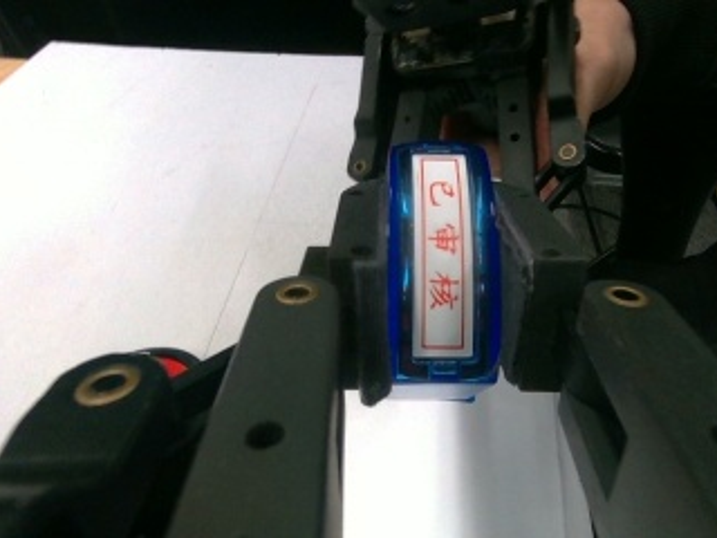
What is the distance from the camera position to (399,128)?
0.176 meters

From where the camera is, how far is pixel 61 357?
28.0cm

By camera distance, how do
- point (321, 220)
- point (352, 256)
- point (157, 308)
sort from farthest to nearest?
point (321, 220) > point (157, 308) > point (352, 256)

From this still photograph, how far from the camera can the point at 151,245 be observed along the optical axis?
1.098 feet

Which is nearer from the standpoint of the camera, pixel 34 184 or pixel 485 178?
pixel 485 178

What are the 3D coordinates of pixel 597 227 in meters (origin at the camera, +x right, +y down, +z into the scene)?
(0.560, -0.097, 1.093)

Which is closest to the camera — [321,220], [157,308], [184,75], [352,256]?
[352,256]

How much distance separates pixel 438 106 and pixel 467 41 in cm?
2.5

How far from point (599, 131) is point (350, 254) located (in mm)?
817

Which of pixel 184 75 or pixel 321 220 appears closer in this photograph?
pixel 321 220

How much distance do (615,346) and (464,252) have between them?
0.127ft

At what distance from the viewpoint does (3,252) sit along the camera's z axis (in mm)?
340

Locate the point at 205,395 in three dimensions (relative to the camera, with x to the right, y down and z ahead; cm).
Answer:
(-2.4, 2.0, 7.8)

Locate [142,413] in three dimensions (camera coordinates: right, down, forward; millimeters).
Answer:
(-25, 17, 59)

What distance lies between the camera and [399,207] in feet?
0.337

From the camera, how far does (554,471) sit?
21.7 cm

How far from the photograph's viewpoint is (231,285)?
306 mm

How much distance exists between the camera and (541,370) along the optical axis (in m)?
0.090

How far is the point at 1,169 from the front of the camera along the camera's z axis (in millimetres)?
404

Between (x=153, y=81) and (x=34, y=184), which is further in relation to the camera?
(x=153, y=81)

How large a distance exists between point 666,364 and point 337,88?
0.443m

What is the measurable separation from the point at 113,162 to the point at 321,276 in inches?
14.55

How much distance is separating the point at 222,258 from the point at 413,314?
0.245 m
